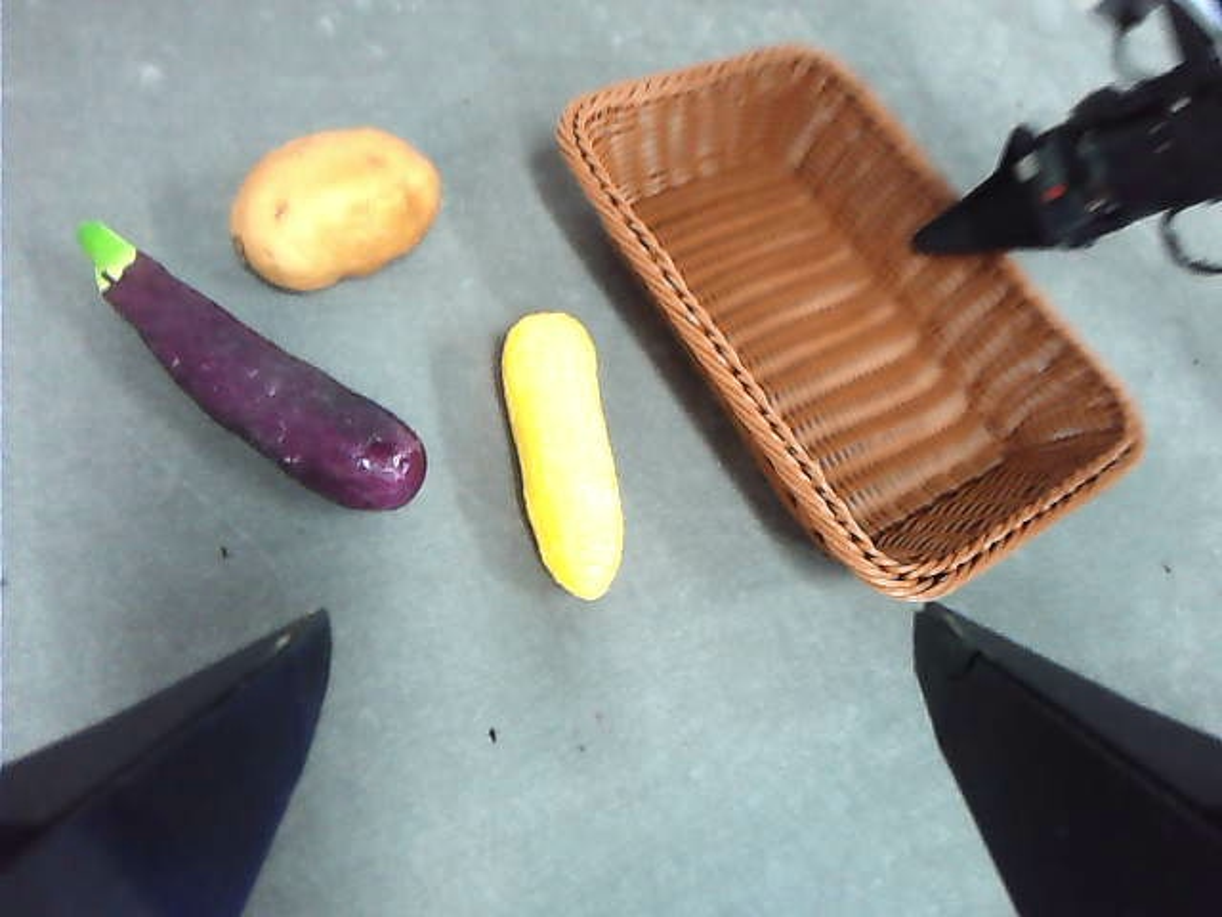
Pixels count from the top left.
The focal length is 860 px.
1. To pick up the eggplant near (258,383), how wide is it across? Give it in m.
approximately 0.037 m
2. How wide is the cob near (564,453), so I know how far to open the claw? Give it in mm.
approximately 41 mm
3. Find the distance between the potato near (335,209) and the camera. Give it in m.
approximately 0.368 m
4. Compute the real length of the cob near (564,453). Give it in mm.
approximately 132 mm
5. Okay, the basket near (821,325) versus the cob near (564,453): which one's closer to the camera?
the cob
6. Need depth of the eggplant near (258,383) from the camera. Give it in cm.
approximately 33.5 cm
